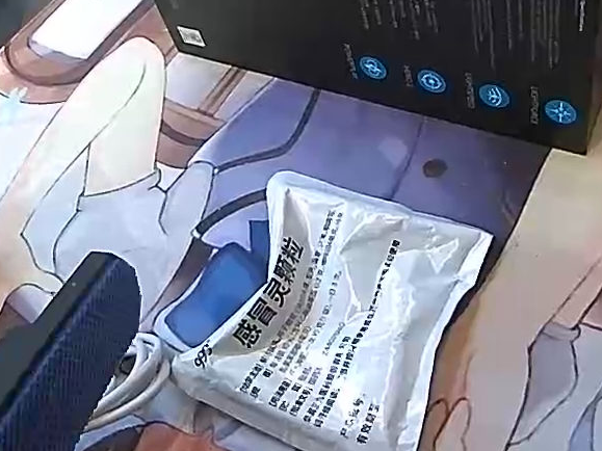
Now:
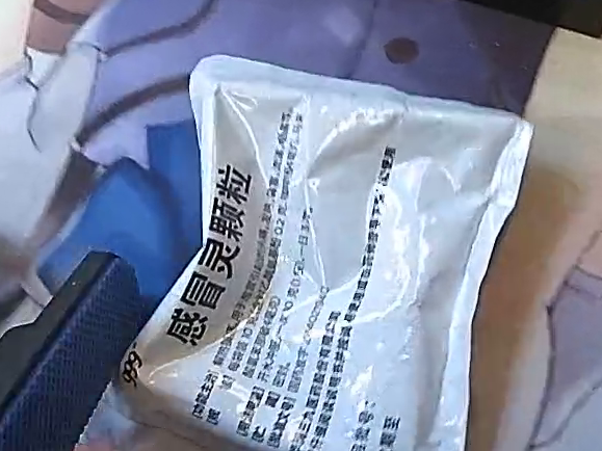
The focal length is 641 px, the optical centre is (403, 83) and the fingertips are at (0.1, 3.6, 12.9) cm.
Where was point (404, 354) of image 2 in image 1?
[388, 366]
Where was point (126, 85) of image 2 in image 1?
[234, 192]
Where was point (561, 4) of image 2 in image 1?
[552, 131]
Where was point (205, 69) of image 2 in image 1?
[278, 179]
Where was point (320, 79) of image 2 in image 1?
[355, 194]
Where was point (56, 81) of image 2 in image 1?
[180, 188]
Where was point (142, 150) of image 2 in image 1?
[246, 237]
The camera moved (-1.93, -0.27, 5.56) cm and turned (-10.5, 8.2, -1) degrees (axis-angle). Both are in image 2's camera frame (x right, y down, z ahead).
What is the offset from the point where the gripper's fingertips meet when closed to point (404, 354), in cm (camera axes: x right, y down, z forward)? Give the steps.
Same point in image 1: (388, 366)
Lens distortion: too large to triangulate
Depth by eye ≈ 10.6 cm
Right of the camera ≈ 0.0 cm
Down from the camera ≈ 4.8 cm
Offset = (right, down, depth) - fingertips = (0.0, 4.8, 10.6) - (0.1, 3.6, 12.9) = (-0.1, 1.2, -2.3) cm
Is that point where the fingertips would close? maybe
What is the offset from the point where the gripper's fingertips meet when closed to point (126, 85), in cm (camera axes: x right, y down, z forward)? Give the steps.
Same point in image 1: (234, 192)
Lens distortion: too large to triangulate
Depth by eye ≈ 14.7 cm
Right of the camera ≈ -6.8 cm
Down from the camera ≈ 0.0 cm
Offset = (right, down, depth) - fingertips = (-6.8, 0.0, 14.7) - (0.1, 3.6, 12.9) = (-6.9, -3.6, 1.8) cm
Is that point where the fingertips would close? no
